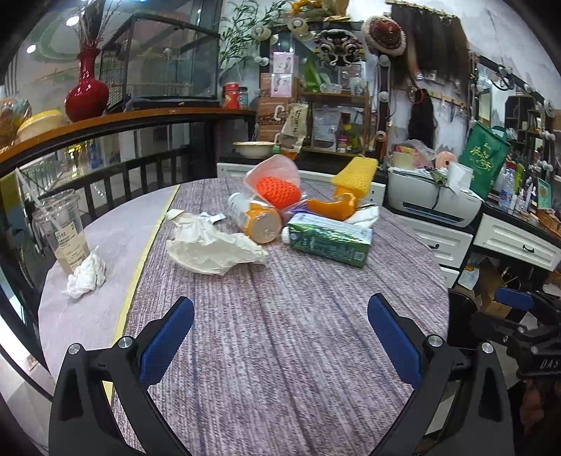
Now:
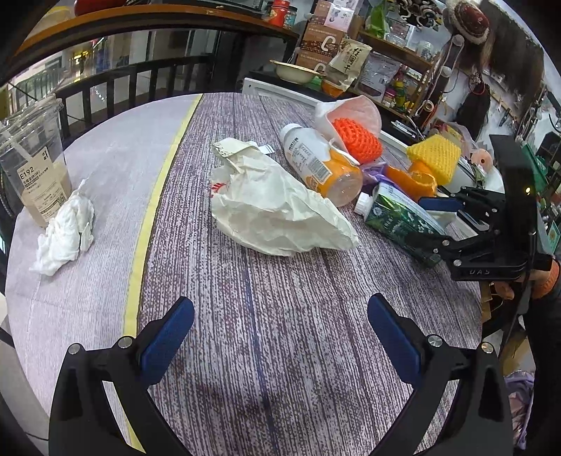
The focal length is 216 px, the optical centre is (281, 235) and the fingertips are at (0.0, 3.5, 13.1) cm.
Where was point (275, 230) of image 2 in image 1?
[203, 256]
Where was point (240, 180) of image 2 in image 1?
[179, 230]
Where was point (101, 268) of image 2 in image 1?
[109, 294]
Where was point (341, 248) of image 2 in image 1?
[249, 260]
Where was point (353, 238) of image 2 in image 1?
[254, 251]
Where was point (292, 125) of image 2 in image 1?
[234, 194]
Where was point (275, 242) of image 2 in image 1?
[206, 264]
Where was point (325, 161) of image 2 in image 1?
[246, 211]
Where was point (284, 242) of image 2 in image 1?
[211, 263]
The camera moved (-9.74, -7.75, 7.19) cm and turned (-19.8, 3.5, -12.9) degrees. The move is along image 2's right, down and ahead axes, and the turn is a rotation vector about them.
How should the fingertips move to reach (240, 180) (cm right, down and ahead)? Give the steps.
Same point in image 1: (179, 230)
Lens distortion: too large to triangulate
Depth by eye ~ 14.9 cm
Right of the camera ~ -2.9 cm
Down from the camera ~ -4.0 cm
From the fingertips = (right, down, depth) - fingertips = (-2.9, -4.0, 14.9) - (0.0, 3.5, 13.1) = (-2.9, -7.5, 1.8) cm
Between the fingers? no
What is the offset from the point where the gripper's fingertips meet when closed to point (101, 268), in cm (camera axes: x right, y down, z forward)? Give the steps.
Same point in image 1: (109, 294)
Lens distortion: significant, but it mostly cancels in the depth
With the camera's turn undone = (109, 294) rotated by (19.8, -3.5, 12.9) degrees = (86, 176)
Parallax in y = 176 - 268 = -92 px
Pixels from centre = 176 - 235 = -59 px
Depth = (focal length * move down - pixels from centre * move ahead) / parallax = (216 * (-7.75) - (-59) * 7.19) / (-92) = (-1674 - (-424.21)) / (-92) = -1249.79 / (-92) = 13.6 cm
Right of the camera ~ -15.4 cm
Down from the camera ~ 2.8 cm
From the fingertips = (right, down, depth) - fingertips = (-15.4, 2.8, 13.6) - (0.0, 3.5, 13.1) = (-15.4, -0.7, 0.5) cm
Between the fingers? no
